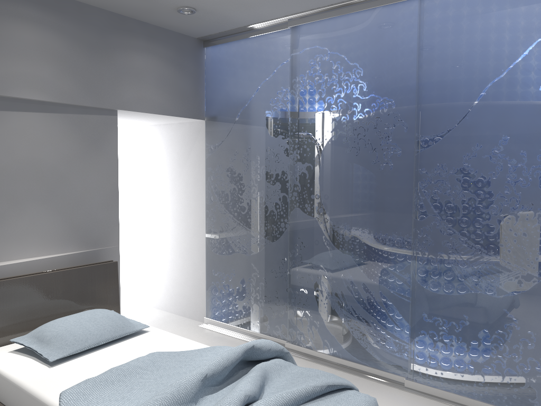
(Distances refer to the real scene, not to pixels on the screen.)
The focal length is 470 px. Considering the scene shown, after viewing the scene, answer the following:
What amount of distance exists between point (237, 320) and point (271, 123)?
1833mm

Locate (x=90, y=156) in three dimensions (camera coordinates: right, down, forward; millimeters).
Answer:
(-1385, -356, 3608)

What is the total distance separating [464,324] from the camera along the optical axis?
9.89 ft

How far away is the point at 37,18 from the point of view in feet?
10.5

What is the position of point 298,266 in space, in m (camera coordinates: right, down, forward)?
(0.23, 0.52, 3.85)

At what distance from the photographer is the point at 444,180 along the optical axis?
3.05 meters

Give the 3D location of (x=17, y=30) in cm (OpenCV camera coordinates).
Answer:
(-167, -114, 310)

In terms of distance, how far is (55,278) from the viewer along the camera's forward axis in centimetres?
321

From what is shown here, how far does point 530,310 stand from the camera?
277 centimetres

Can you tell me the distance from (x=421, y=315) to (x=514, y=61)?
5.59 ft

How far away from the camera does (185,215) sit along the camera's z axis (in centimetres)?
476

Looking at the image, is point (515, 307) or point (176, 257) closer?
point (515, 307)

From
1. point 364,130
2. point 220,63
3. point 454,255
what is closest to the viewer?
point 454,255

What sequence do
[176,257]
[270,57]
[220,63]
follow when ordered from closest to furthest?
[270,57] → [220,63] → [176,257]

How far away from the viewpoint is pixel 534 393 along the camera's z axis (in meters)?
2.78

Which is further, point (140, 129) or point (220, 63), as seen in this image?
point (140, 129)

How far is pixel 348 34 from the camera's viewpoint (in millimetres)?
3455

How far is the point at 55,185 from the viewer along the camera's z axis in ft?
11.2

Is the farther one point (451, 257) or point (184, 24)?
point (184, 24)

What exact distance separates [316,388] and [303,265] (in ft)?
5.46

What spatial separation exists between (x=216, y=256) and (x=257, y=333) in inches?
32.3

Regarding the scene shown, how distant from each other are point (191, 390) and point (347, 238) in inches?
71.4

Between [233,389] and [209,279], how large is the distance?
255 centimetres
